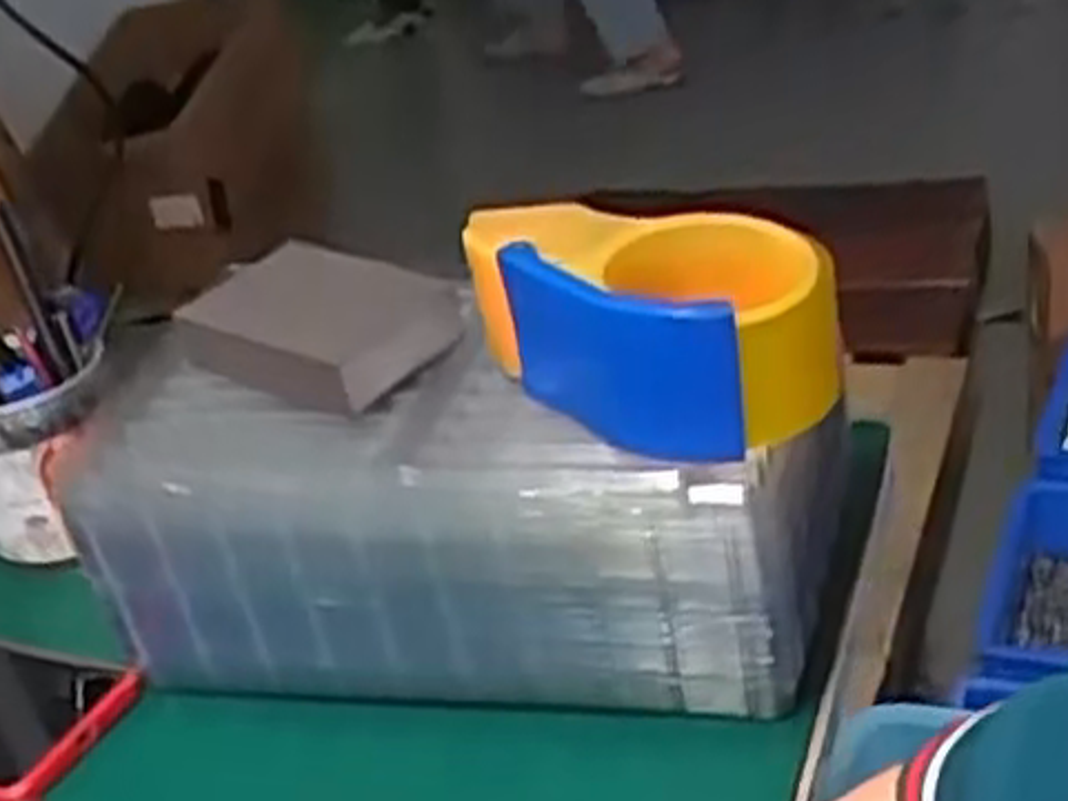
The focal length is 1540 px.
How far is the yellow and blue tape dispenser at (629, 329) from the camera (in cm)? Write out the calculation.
Edges: (480, 321), (842, 343)
Physical span ≈ 13.0 cm
Span in pixels = √((842 − 480)² + (343 − 321)²) = 363 px
Depth = focal length × physical span / span in pixels = 1540 × 13.0 / 363 = 55.2 cm
